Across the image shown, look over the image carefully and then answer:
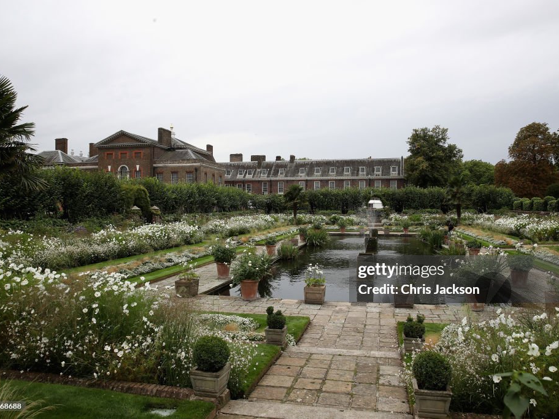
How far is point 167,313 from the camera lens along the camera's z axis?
4.69 m

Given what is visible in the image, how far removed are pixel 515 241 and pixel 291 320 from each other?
13.8 metres

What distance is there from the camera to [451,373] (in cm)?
382

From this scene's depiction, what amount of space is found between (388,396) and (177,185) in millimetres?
26073

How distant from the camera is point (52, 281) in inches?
203

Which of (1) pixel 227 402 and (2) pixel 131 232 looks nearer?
(1) pixel 227 402

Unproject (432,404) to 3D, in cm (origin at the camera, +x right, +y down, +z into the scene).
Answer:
(140, 179, 350)

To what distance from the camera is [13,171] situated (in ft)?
30.8

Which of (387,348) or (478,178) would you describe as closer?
(387,348)

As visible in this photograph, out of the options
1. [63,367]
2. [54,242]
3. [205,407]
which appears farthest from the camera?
[54,242]

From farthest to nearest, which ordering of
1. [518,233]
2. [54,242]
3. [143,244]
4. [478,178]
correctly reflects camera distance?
[478,178]
[518,233]
[143,244]
[54,242]

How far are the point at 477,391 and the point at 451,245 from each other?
1253 centimetres

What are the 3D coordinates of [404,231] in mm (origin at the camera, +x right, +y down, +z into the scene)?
(8576, 1522, 26256)

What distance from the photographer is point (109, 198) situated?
20.3 m

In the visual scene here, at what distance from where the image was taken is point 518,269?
8.71 metres

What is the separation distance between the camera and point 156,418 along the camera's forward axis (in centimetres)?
352

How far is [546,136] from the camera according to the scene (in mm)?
39218

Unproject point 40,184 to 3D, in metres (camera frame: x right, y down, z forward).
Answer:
(-6.29, -0.66, 10.27)

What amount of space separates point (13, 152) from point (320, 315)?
812 cm

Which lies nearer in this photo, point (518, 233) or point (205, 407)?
point (205, 407)

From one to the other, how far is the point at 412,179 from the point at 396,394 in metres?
45.6

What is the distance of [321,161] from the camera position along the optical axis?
5345cm

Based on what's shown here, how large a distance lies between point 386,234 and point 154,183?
51.6 ft
